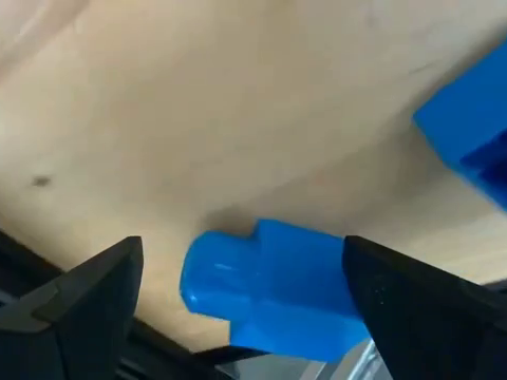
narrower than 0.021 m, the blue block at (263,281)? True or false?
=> False.
